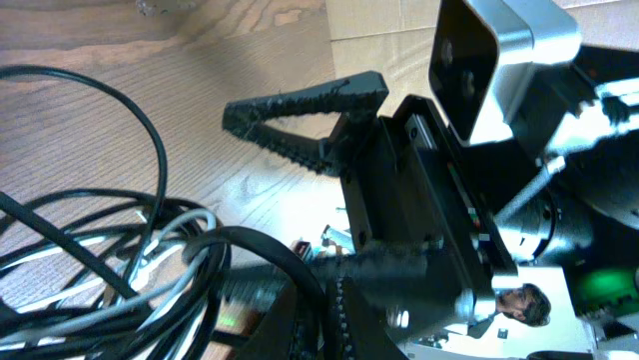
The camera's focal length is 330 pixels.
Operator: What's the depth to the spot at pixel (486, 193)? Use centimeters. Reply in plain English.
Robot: Relative to the camera, the spot at pixel (486, 193) sits at a depth of 14.1 cm.
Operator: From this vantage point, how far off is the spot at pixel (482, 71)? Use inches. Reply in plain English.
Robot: The distance between the lens and the spot at pixel (482, 71) is 4.0 in.
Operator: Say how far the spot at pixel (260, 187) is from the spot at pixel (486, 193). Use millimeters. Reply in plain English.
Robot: The segment joining the spot at pixel (260, 187) and the spot at pixel (486, 193) has a length of 399 mm.
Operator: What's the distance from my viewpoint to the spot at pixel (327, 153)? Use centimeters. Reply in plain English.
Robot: The distance from the camera to the spot at pixel (327, 153) is 18.9 cm.
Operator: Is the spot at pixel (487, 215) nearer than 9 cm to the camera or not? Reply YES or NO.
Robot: NO
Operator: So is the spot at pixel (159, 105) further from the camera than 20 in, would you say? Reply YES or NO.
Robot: NO
